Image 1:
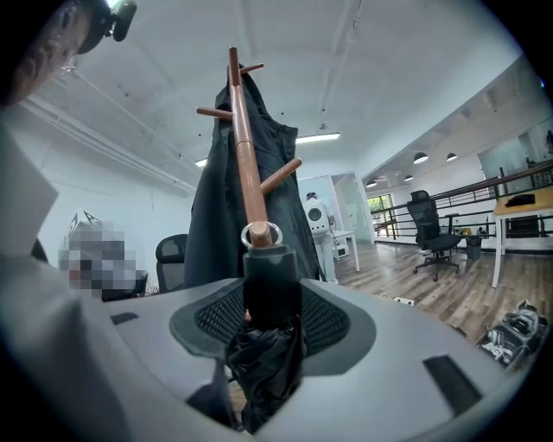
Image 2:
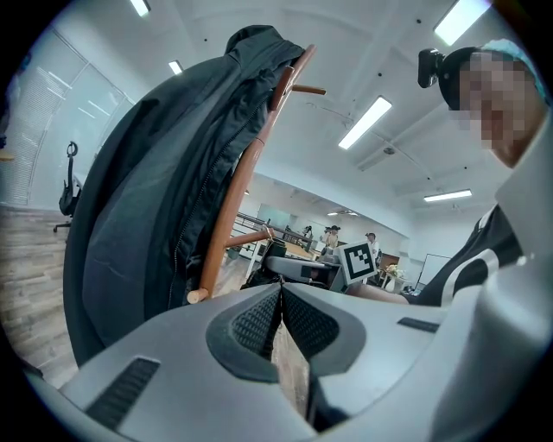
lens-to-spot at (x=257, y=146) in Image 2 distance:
0.2 meters.
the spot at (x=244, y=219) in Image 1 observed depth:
0.2 meters.
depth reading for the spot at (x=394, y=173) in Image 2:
2.7 meters.
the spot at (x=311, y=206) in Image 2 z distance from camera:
4.3 meters.
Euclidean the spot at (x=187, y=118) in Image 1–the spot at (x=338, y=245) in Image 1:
4.6 meters.
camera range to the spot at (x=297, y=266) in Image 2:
0.2 meters.
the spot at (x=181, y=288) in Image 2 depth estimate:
0.2 meters.
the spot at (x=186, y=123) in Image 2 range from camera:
0.1 meters.
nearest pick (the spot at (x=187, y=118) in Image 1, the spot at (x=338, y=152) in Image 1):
The spot at (x=187, y=118) in Image 1.
